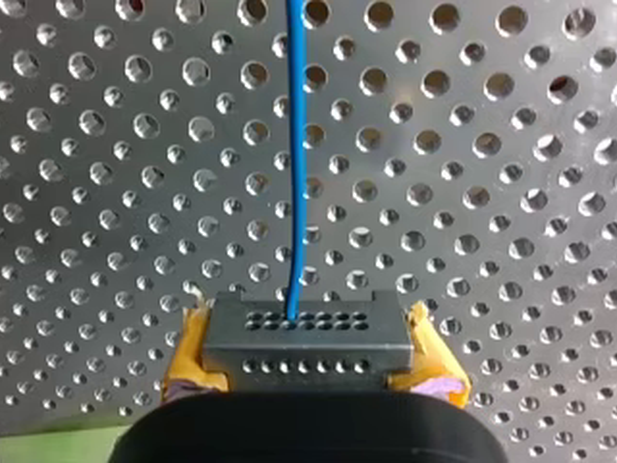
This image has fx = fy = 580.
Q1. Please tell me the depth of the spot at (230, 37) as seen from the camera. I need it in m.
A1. Estimated at 0.192 m.

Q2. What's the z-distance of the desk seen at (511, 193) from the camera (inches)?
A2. Estimated at 8.3 in.

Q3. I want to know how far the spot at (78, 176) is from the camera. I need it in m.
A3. Estimated at 0.224 m.

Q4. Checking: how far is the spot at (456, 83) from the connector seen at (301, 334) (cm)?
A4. They're about 11.6 cm apart.

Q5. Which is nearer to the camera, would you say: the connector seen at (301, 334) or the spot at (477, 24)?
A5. The connector seen at (301, 334) is nearer the lens.

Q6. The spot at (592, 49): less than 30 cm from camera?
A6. Yes

